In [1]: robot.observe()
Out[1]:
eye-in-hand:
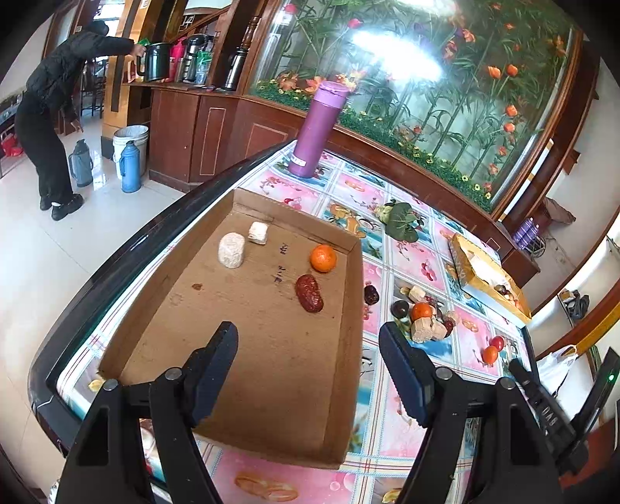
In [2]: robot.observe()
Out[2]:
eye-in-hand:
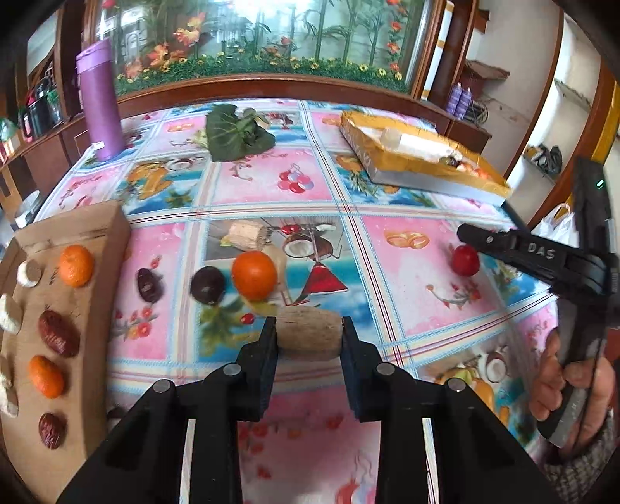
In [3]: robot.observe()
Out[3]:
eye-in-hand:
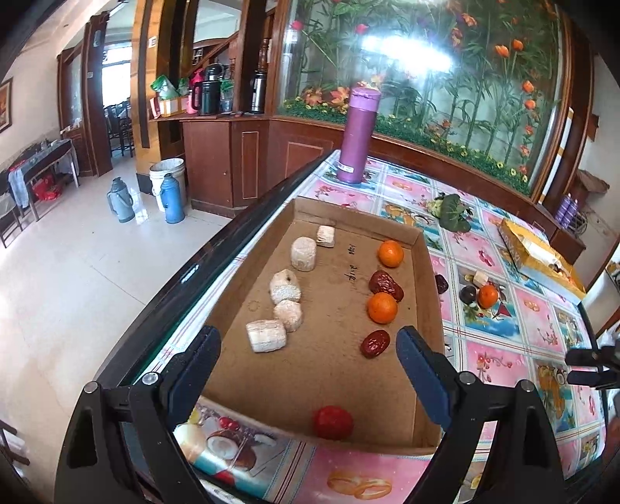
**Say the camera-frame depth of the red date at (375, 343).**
205 mm

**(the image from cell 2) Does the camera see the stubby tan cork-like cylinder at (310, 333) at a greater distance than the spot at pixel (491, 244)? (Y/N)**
N

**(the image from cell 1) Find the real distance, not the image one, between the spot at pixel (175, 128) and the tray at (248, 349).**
1555 mm

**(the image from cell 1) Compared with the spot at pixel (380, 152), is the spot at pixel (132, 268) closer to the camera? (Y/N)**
Y

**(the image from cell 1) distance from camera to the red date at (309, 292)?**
262 mm

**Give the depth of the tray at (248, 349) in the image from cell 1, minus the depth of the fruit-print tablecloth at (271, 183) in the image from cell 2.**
-38 mm

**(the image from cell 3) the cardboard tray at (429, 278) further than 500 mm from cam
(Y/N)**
N

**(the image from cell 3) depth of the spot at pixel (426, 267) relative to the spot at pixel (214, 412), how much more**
128 mm

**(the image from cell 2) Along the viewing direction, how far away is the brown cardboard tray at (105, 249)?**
130 mm

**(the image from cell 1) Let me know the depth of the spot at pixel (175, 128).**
1174 mm

